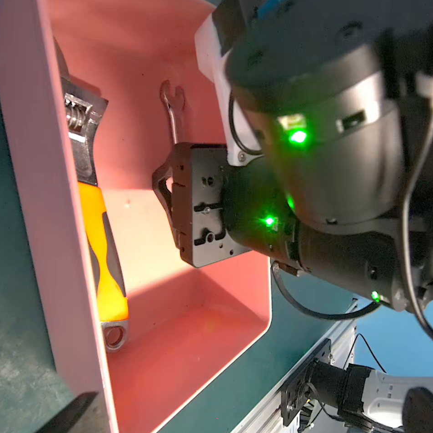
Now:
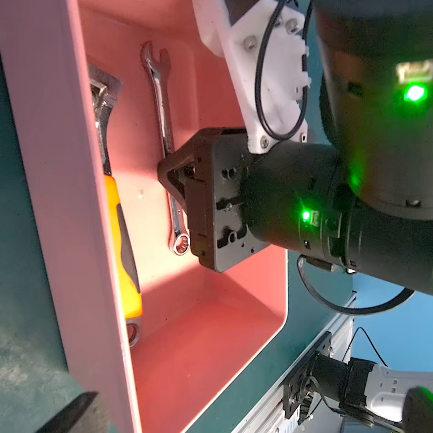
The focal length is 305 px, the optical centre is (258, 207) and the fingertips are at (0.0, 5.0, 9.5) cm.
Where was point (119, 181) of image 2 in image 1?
[105, 192]
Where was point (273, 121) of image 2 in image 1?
[248, 139]
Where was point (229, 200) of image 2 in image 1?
[208, 205]
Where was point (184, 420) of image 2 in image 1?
[163, 415]
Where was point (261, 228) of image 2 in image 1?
[237, 232]
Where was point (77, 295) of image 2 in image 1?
[61, 293]
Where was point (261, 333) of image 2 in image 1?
[246, 336]
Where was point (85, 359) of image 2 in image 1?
[69, 357]
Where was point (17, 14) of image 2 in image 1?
[6, 44]
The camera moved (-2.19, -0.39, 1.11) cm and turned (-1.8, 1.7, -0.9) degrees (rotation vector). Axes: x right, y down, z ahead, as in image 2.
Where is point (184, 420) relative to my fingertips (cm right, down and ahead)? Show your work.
Match in image 1: (163, 415)
Lens distortion: small
Corrected for the turn = (163, 415) rotated by (1.8, -1.7, 0.9) degrees = (152, 402)
Shift in x = 152 − 184 = -32 px
Pixels from centre = 152 − 258 = -106 px
Depth = (focal length × move right − pixels from centre × move ahead) ÷ shift = (305 × (-2.19) − (-106) × 1.11) ÷ (-32) = (-667.95 − (-117.66)) ÷ (-32) = -550.29 ÷ (-32) = 17.2 cm
Right of the camera ≈ -4.2 cm
Down from the camera ≈ 11.2 cm
Offset = (right, down, depth) − fingertips = (-4.2, 11.2, 17.2) − (0.0, 5.0, 9.5) = (-4.2, 6.2, 7.7) cm
Between the fingers? no
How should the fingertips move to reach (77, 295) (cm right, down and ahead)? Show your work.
Match in image 1: (61, 293)
Lens distortion: small
Corrected for the turn = (61, 293) rotated by (1.8, -1.7, 0.9) degrees = (48, 281)
Shift in x = 48 − 77 = -29 px
Pixels from centre = 48 − 258 = -210 px
Depth = (focal length × move right − pixels from centre × move ahead) ÷ shift = (305 × (-2.19) − (-210) × 1.11) ÷ (-29) = (-667.95 − (-233.1)) ÷ (-29) = -434.85 ÷ (-29) = 15.0 cm
Right of the camera ≈ -8.9 cm
Down from the camera ≈ 4.0 cm
Offset = (right, down, depth) − fingertips = (-8.9, 4.0, 15.0) − (0.0, 5.0, 9.5) = (-8.9, -1.0, 5.5) cm
Between the fingers? no
